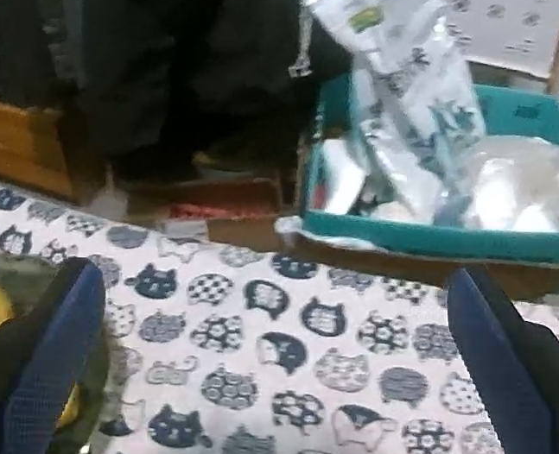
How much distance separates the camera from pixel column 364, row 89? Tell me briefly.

56.9 cm, roughly.

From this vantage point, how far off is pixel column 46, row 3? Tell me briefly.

Close to 59.2 cm.

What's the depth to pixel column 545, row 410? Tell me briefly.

I'd say 7.3 cm.

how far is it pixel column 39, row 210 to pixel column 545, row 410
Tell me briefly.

Approximately 52.0 cm.

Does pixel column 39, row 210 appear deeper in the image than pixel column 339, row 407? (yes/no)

yes

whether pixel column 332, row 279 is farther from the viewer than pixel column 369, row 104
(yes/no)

no

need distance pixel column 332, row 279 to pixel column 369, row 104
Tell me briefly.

About 22.7 cm, straight-line.

